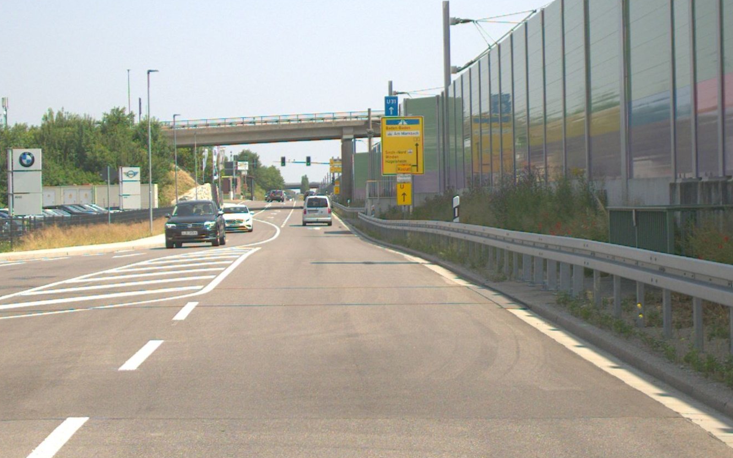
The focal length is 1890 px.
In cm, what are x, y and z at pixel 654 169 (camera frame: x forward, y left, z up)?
(3656, -558, 114)

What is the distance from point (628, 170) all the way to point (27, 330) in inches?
871

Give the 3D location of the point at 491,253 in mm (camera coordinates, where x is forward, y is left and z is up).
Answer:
(36969, -2443, -478)

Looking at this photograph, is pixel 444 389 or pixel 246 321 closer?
pixel 444 389

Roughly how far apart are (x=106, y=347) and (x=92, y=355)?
0.77 m

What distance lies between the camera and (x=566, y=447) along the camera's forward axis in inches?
417

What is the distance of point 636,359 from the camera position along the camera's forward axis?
1587 cm

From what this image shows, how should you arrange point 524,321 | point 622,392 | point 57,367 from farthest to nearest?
point 524,321
point 57,367
point 622,392

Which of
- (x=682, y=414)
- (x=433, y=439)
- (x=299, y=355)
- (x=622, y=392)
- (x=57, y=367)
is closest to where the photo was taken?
(x=433, y=439)

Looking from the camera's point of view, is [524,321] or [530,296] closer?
[524,321]

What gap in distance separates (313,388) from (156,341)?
474cm

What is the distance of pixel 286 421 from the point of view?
11676mm

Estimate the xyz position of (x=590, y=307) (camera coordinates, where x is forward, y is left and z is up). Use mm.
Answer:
(20089, -2377, -833)

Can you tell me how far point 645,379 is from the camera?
47.4 feet

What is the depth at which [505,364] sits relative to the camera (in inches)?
615

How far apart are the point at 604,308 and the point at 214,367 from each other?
7.33 meters

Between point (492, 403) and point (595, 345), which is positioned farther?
point (595, 345)

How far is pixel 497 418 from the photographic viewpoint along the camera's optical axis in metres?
11.6

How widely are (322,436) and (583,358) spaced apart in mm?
5488

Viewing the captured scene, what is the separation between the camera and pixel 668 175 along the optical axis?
1378 inches

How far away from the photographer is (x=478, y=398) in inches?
509

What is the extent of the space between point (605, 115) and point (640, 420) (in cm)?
3116

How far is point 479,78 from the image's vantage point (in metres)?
75.5
